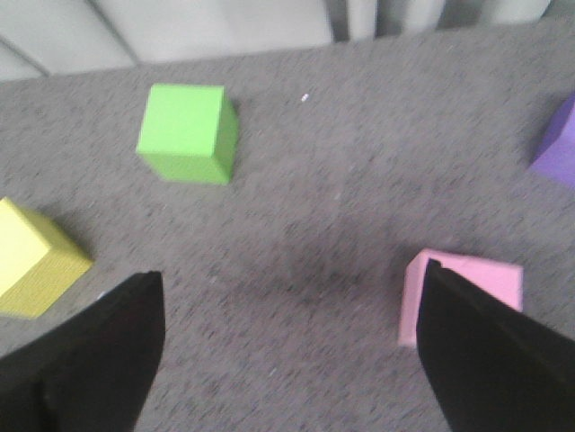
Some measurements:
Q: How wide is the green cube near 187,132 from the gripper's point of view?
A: 8.6 cm.
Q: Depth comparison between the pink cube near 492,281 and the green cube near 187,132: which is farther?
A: The green cube.
